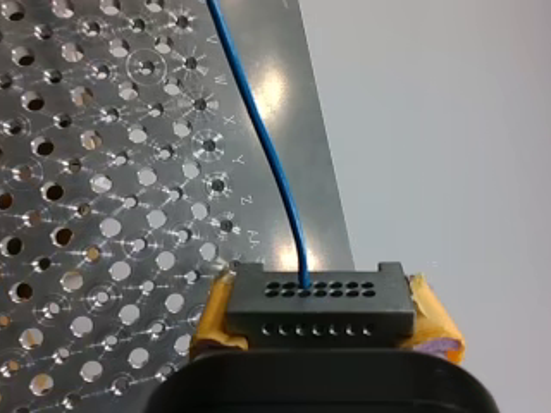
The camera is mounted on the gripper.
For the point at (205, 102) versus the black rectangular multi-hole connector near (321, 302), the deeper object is the point at (205, 102).
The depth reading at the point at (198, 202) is 0.251 m.
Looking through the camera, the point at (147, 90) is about 0.249 m away.
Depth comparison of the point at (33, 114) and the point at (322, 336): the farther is the point at (33, 114).
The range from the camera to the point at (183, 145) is 0.251 m.
